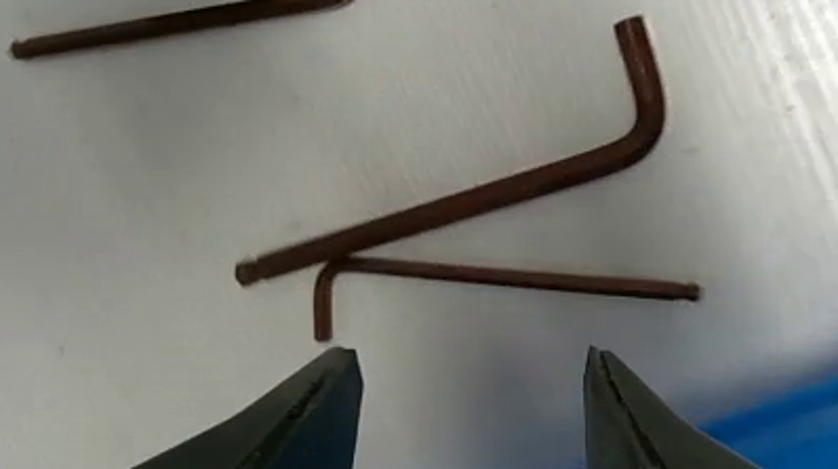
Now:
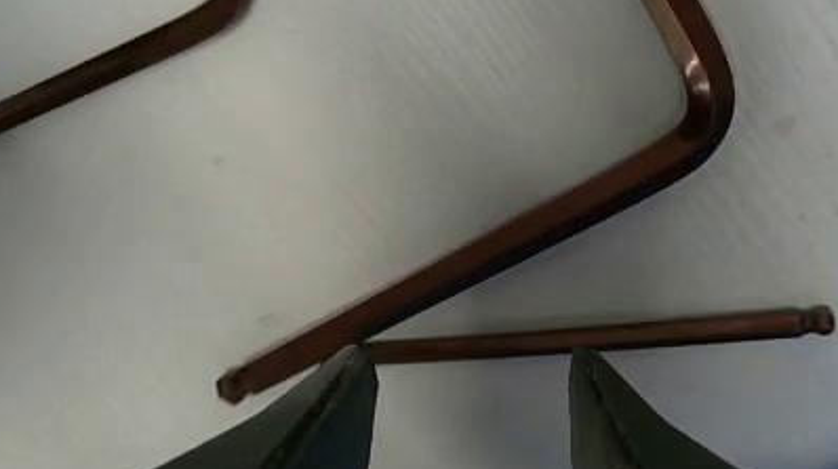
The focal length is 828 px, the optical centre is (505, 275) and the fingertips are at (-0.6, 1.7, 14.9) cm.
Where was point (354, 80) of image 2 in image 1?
[415, 63]
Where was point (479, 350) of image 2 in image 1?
[443, 274]
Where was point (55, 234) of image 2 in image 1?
[147, 128]
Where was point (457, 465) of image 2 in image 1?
[421, 362]
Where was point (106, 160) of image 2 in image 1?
[213, 81]
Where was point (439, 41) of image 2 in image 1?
[481, 50]
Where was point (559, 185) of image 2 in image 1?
[535, 163]
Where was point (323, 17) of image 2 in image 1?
[406, 16]
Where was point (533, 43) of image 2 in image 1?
[543, 64]
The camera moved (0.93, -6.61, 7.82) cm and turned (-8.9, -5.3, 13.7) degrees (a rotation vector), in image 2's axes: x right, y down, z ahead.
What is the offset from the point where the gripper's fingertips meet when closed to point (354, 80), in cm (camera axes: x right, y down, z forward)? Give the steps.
Match in image 1: (415, 63)
Lens distortion: small
Corrected for the turn = (415, 63) rotated by (8.9, 5.3, -13.7) degrees = (423, -57)
Parallax in y = -57 − 80 = -137 px
Pixels from centre = -57 − 275 = -332 px
Depth = (focal length × move down − pixels from centre × move ahead) ÷ parallax = (828 × (-6.61) − (-332) × 7.82) ÷ (-137) = (-5473.08 − (-2596.24)) ÷ (-137) = -2876.84 ÷ (-137) = 21.0 cm
Right of the camera = (x − centre x) × depth ÷ focal length = (354 − 505) × 21.0 ÷ 828 = -3.8 cm
Down from the camera = (y − centre y) × depth ÷ focal length = (80 − 275) × 21.0 ÷ 828 = -4.9 cm
From the fingertips = (right, down, depth) − fingertips = (-3.8, -4.9, 21.0) − (-0.6, 1.7, 14.9) = (-3.2, -6.6, 6.1) cm
Between the fingers? no
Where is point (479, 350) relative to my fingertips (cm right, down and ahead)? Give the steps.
Match in image 1: (443, 274)
Lens distortion: small
Corrected for the turn = (443, 274) rotated by (8.9, 5.3, -13.7) degrees = (505, 151)
Parallax in y = 151 − 350 = -199 px
Pixels from centre = 151 − 275 = -124 px
Depth = (focal length × move down − pixels from centre × move ahead) ÷ parallax = (828 × (-6.61) − (-124) × 7.82) ÷ (-199) = (-5473.08 − (-969.68)) ÷ (-199) = -4503.4 ÷ (-199) = 22.6 cm
Right of the camera = (x − centre x) × depth ÷ focal length = (479 − 505) × 22.6 ÷ 828 = -0.7 cm
Down from the camera = (y − centre y) × depth ÷ focal length = (350 − 275) × 22.6 ÷ 828 = 2.0 cm
From the fingertips = (right, down, depth) − fingertips = (-0.7, 2.0, 22.6) − (-0.6, 1.7, 14.9) = (-0.1, 0.3, 7.7) cm
Between the fingers? no
